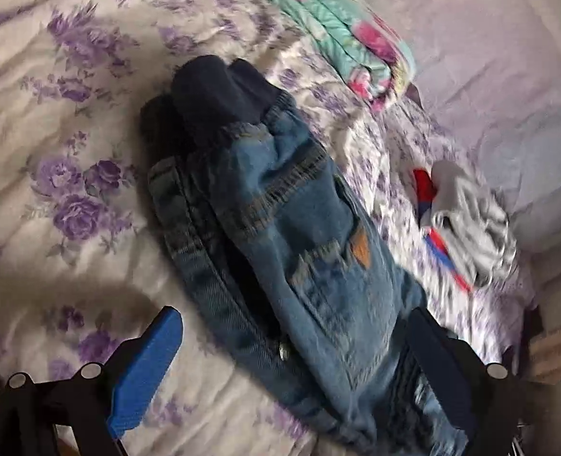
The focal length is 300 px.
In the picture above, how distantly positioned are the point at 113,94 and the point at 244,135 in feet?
0.326

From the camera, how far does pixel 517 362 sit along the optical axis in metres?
0.725

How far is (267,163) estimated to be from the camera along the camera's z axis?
13.3cm

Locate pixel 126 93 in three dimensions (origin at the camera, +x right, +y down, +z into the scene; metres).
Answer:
(-0.093, -0.081, 0.147)

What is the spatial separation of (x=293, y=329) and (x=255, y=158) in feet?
0.229

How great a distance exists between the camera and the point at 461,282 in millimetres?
509

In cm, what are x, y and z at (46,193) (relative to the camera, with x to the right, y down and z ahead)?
(-10.0, -1.5, 9.6)

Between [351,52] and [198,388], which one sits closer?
[198,388]

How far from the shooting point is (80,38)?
0.424ft

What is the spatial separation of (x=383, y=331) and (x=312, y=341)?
0.099 metres

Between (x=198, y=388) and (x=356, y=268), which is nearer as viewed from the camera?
(x=198, y=388)

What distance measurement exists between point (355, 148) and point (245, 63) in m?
0.216

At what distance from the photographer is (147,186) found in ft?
0.448

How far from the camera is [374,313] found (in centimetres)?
18.3

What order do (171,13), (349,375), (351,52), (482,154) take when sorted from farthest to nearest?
(482,154)
(351,52)
(171,13)
(349,375)

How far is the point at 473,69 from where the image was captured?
2.234 feet

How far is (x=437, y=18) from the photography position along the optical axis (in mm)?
630

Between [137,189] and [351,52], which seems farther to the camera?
[351,52]

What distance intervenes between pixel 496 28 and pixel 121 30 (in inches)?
38.97

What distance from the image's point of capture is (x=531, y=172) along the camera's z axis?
2.371 ft

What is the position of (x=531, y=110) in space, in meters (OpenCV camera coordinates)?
(0.812, -0.389, 0.640)

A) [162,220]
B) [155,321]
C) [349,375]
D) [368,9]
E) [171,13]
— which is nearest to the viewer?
[155,321]
